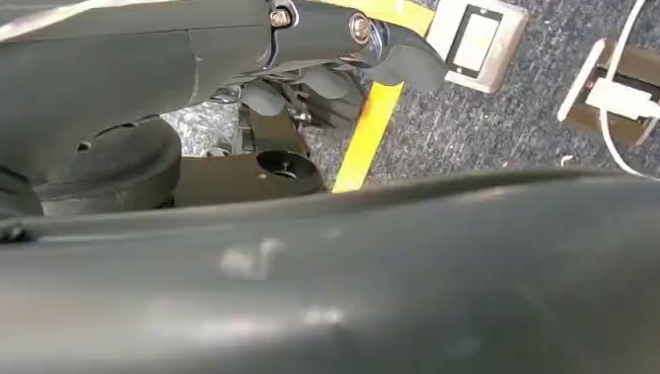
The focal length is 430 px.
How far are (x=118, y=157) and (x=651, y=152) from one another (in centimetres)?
62.6

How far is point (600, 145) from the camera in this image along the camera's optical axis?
0.555 metres

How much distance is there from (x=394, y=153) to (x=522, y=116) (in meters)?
0.175

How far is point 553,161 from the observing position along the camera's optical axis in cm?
57.5

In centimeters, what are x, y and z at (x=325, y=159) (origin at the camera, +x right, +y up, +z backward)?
(-0.7, 4.0, -62.9)

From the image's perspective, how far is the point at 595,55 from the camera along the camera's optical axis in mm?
516

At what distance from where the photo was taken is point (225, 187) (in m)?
0.265

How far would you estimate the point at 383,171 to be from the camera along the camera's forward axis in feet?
2.037

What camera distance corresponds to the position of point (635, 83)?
51.6cm

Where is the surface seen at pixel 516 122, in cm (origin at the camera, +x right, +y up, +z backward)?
(24.7, 8.5, -56.4)

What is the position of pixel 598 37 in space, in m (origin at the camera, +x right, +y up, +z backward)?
(0.323, 0.179, -0.510)

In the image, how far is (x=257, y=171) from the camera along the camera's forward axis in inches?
11.52

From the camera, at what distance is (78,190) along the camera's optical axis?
0.509ft

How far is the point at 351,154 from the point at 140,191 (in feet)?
1.515

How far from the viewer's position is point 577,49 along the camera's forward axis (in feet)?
1.700
